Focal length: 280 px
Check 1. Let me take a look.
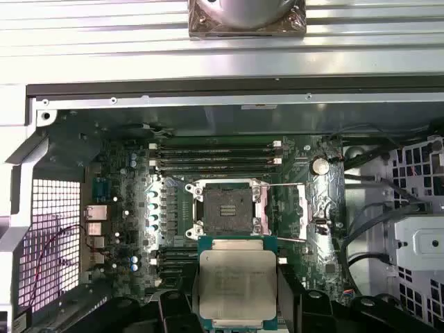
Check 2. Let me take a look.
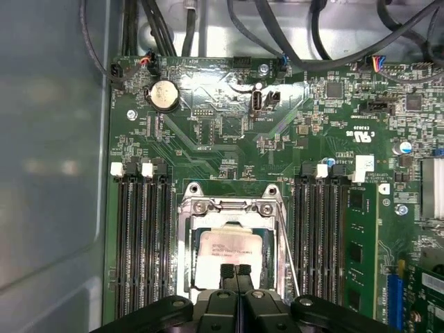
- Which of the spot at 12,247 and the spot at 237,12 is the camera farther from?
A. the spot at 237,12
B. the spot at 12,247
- A. the spot at 237,12
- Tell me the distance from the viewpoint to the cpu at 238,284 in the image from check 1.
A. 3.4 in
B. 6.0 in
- B. 6.0 in
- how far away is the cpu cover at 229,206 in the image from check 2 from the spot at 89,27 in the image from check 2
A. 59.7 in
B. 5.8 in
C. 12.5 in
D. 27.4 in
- B. 5.8 in
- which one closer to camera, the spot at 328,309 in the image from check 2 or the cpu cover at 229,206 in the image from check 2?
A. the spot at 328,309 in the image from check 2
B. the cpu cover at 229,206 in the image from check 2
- A. the spot at 328,309 in the image from check 2
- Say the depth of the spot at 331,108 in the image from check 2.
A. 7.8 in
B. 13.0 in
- A. 7.8 in
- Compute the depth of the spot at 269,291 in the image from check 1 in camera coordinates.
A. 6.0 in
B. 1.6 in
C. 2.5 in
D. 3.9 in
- A. 6.0 in
